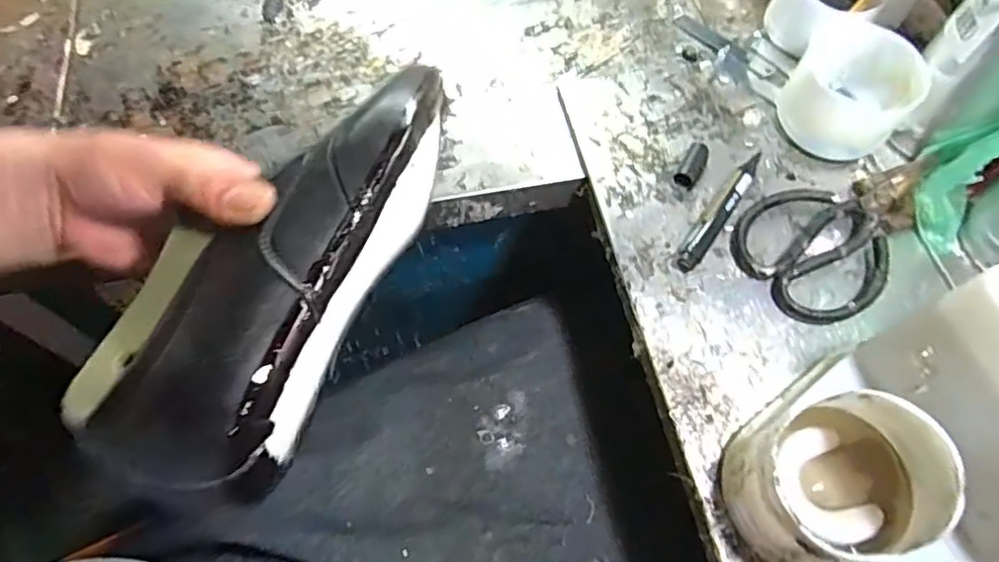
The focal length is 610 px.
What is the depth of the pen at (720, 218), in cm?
47.2
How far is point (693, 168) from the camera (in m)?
0.484
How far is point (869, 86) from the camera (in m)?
0.464
